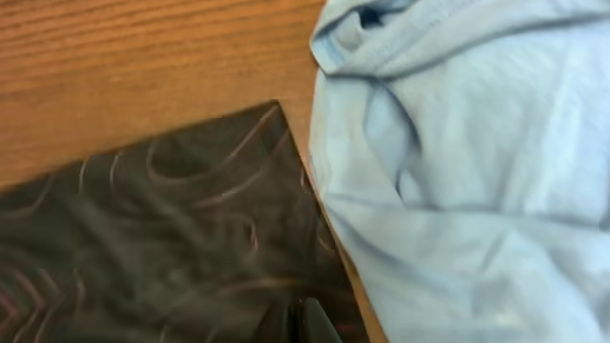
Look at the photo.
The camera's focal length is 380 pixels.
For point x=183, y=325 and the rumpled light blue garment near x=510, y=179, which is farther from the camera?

point x=183, y=325

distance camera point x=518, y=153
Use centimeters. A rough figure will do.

17 cm

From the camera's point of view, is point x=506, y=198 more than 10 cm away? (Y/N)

Y

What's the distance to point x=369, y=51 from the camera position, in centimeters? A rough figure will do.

20 cm

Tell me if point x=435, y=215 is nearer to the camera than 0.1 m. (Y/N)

N

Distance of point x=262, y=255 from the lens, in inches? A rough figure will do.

9 in

